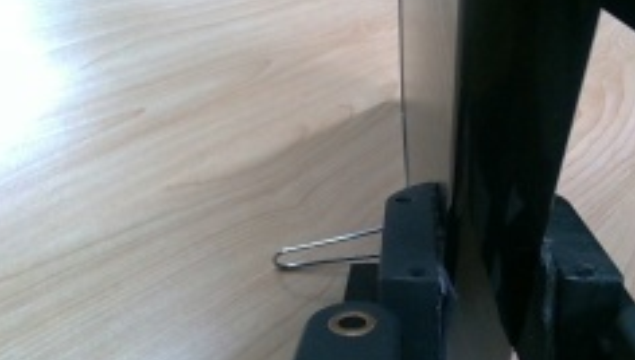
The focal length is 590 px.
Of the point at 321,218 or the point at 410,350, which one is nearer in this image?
the point at 410,350

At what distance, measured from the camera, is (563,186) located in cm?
39.4

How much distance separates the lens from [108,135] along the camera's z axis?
34.5 cm

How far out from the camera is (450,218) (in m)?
0.085

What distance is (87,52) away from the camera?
389mm

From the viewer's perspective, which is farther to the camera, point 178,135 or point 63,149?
point 178,135

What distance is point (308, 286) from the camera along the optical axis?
0.300 metres

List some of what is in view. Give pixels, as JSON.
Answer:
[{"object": "thin wire clip", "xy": [321, 251]}]

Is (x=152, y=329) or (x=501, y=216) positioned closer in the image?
(x=501, y=216)

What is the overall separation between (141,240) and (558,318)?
0.840 ft

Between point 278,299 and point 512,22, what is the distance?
9.62 inches

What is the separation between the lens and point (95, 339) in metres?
0.263

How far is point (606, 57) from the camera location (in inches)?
21.04

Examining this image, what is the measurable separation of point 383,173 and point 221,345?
151 millimetres

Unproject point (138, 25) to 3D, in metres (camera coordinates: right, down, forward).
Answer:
(-0.115, -0.101, 0.417)

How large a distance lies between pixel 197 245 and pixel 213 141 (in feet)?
0.250

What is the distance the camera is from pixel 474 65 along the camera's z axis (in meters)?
0.069

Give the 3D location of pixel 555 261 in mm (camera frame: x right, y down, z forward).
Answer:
(34, 12, 78)
